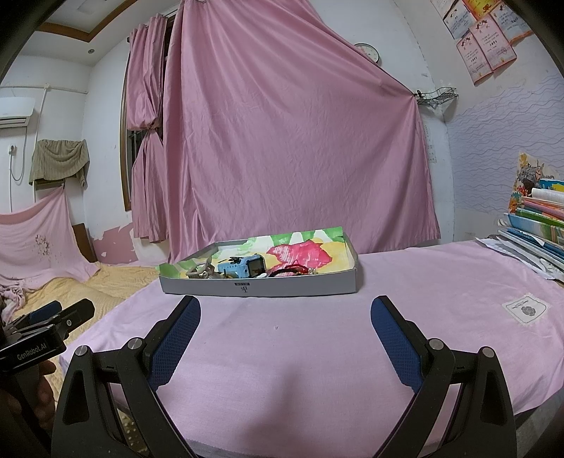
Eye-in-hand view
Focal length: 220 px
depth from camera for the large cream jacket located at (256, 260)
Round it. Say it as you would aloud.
not in this picture

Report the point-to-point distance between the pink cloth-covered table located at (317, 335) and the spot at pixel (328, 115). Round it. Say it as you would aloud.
one hundred fifteen centimetres

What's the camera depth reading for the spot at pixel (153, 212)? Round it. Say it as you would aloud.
one hundred forty-two centimetres

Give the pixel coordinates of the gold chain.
not visible

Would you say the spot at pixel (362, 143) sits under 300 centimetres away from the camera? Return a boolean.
true

